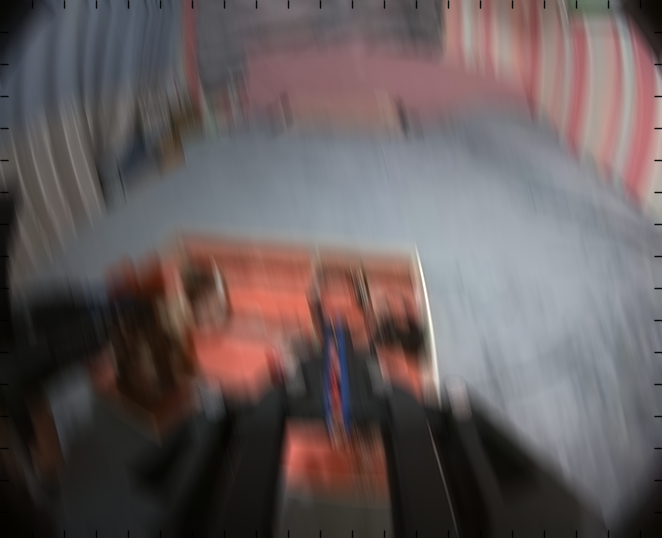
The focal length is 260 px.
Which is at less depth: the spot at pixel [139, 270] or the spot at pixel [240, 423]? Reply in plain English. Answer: Looking at the spot at pixel [139, 270] and the spot at pixel [240, 423], the camera sits closer to the spot at pixel [240, 423].
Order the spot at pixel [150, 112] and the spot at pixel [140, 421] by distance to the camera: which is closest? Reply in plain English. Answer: Checking the spot at pixel [150, 112] against the spot at pixel [140, 421], the one with less depth is the spot at pixel [140, 421].
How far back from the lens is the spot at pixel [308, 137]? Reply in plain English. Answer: Seen from the camera, the spot at pixel [308, 137] lies at a depth of 925 mm.
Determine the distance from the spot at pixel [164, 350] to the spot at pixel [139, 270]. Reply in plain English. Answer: The distance of the spot at pixel [164, 350] from the spot at pixel [139, 270] is about 208 mm.
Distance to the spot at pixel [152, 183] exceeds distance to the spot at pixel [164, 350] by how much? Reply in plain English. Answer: Depth-wise, the spot at pixel [152, 183] exceeds the spot at pixel [164, 350] by 428 mm.
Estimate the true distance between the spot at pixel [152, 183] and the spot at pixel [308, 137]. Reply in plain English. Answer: Measured in 3D, the distance from the spot at pixel [152, 183] to the spot at pixel [308, 137] is 605 mm.
